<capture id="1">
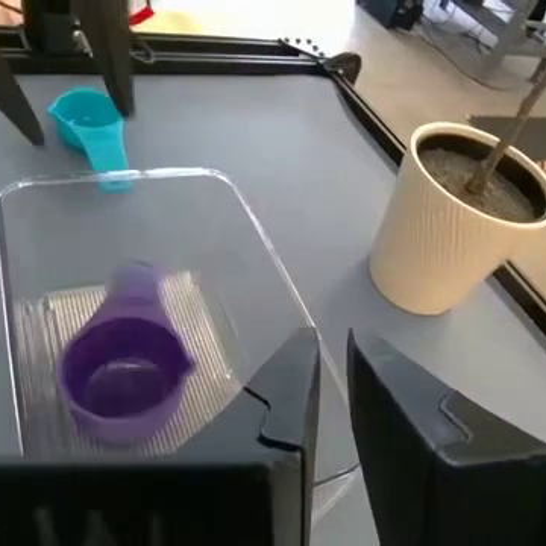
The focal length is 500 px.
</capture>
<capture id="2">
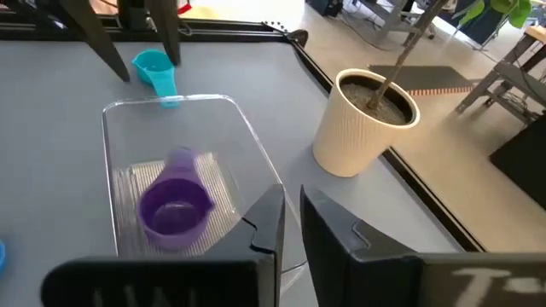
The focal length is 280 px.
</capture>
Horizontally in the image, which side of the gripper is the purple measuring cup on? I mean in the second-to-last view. Left.
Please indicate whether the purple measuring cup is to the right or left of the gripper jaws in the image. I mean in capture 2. Left.
